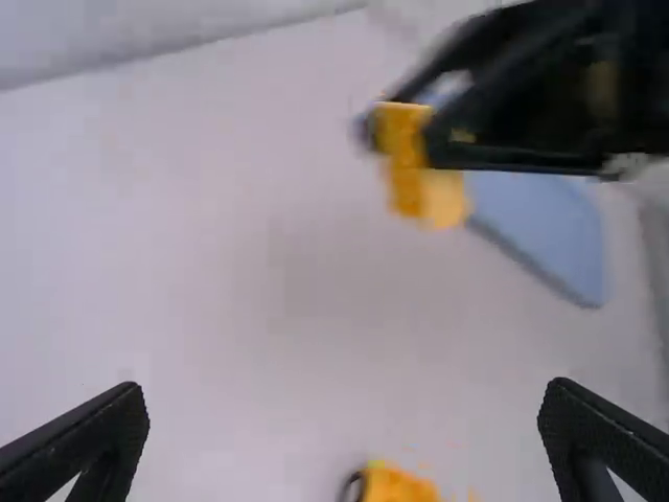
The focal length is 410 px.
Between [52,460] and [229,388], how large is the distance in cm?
19.8

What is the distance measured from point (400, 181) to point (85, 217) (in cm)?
23.8

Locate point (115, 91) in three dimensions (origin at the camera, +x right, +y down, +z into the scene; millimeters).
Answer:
(-208, -149, 368)

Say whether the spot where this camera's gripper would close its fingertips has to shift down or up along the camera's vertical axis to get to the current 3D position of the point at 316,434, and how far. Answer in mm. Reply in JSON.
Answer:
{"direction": "down", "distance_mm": 80}

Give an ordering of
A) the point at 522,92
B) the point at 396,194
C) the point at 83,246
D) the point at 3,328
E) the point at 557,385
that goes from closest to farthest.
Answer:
the point at 557,385 → the point at 522,92 → the point at 396,194 → the point at 3,328 → the point at 83,246

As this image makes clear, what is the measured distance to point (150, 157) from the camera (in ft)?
1.111

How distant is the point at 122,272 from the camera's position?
0.271m

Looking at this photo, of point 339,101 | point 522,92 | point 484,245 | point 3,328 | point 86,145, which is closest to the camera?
point 522,92

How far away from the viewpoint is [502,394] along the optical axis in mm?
340

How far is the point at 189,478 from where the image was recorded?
8.64 inches

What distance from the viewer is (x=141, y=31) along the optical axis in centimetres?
42.1

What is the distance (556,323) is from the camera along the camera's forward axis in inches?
16.77

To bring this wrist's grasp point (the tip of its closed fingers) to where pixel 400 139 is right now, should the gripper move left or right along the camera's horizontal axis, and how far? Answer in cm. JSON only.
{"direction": "right", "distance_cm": 2.1}

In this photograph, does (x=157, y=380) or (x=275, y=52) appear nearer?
(x=157, y=380)

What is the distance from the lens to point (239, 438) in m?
0.241

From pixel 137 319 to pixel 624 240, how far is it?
66.0 cm

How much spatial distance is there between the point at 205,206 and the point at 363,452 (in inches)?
8.66

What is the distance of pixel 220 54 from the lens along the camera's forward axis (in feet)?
1.537

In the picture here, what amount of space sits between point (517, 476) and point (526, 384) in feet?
0.270

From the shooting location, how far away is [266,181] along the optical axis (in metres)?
0.376

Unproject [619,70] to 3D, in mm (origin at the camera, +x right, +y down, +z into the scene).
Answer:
(97, -65, 142)

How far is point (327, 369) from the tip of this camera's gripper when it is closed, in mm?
202

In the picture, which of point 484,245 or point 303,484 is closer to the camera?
point 303,484

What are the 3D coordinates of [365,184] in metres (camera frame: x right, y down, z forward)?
(0.023, -0.074, 0.431)

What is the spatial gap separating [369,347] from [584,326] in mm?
275

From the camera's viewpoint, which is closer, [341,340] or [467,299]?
[341,340]

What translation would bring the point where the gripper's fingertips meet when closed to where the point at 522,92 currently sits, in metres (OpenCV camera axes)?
(0.062, -0.091, 0.047)
